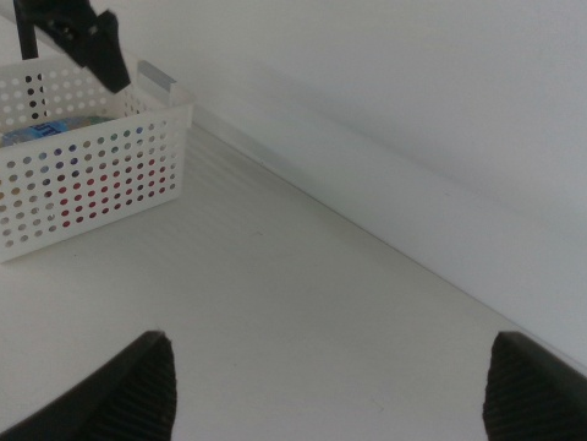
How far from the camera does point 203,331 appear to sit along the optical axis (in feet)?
1.903

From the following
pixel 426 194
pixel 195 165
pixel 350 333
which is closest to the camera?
pixel 350 333

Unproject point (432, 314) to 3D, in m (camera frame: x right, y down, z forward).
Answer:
(0.162, 0.109, 0.644)

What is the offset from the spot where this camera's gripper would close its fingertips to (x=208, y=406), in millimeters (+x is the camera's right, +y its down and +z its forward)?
(-87, 139, 393)

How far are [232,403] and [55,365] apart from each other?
16.9cm

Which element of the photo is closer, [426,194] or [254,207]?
[426,194]

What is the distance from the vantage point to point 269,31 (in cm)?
71.2

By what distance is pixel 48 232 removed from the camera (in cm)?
61.0

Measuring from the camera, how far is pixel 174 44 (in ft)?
2.807

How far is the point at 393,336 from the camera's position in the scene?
61.0 centimetres

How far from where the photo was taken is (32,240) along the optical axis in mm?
601

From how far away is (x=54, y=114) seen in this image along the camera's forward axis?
736mm

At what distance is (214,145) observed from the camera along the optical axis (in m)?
0.885

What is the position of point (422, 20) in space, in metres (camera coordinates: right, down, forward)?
(0.132, -0.204, 0.565)

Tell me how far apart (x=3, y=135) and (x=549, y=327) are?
0.685m

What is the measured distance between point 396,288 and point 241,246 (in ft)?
0.654

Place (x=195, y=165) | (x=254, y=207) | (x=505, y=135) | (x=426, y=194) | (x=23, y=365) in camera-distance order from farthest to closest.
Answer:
(x=195, y=165) > (x=254, y=207) > (x=426, y=194) > (x=505, y=135) > (x=23, y=365)

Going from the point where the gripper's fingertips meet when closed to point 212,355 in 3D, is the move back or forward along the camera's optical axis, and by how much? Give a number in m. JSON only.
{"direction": "forward", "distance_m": 0.439}

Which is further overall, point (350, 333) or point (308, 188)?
point (308, 188)

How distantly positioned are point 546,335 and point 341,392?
0.248 m

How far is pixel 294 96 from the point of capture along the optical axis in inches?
28.73

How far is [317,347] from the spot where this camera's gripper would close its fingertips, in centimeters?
47.7

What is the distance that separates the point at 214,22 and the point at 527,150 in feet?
1.513

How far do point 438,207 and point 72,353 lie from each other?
0.419m

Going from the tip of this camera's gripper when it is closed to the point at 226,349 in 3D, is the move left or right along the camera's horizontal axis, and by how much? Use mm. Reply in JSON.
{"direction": "left", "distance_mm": 77}

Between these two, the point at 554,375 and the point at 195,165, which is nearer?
the point at 554,375

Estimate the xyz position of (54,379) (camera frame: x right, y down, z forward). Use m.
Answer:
(-0.217, 0.144, 0.511)
